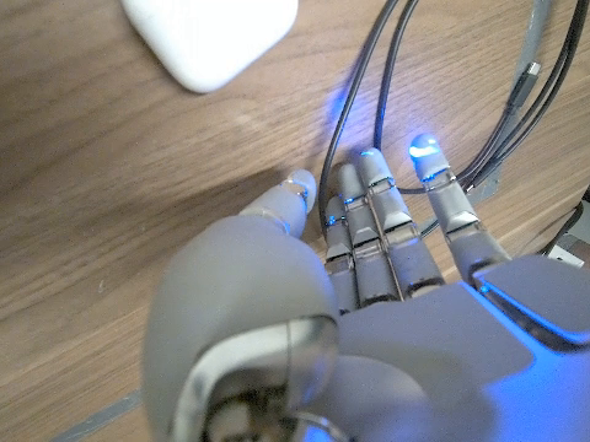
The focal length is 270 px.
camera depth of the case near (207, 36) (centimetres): 10.9
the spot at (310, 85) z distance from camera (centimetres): 14.9
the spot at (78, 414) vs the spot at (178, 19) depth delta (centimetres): 9.8
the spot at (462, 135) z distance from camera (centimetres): 21.5
